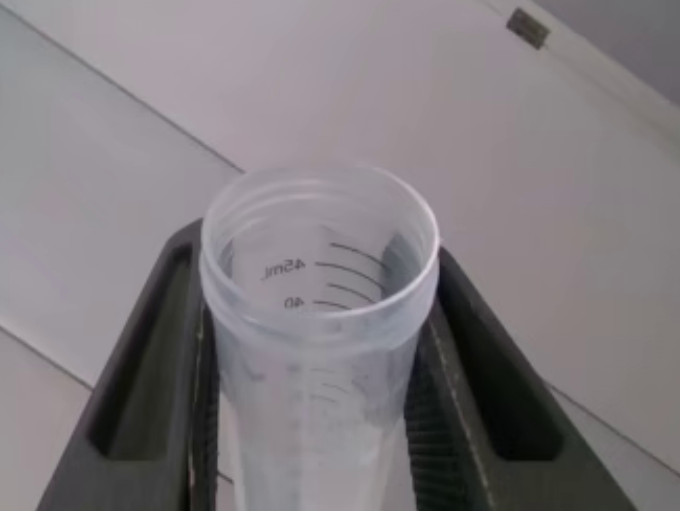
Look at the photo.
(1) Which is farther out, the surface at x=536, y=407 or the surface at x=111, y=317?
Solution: The surface at x=111, y=317.
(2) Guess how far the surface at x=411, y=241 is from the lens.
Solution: 4 in.
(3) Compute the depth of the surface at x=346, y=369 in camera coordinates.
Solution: 4 in.
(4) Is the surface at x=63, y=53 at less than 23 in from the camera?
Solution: No.
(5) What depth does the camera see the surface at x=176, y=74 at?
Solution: 37 in.
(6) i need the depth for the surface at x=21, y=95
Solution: 40 in.
